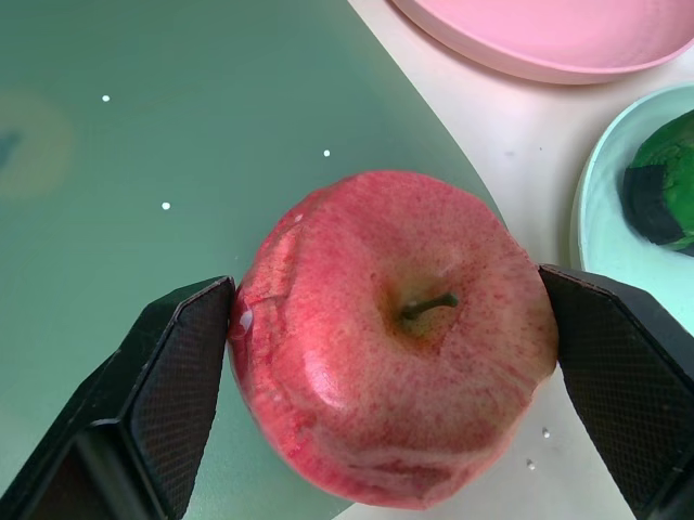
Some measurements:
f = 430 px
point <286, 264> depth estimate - 8 centimetres
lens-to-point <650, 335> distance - 6 centimetres
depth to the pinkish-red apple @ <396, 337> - 8 centimetres
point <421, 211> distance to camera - 9 centimetres
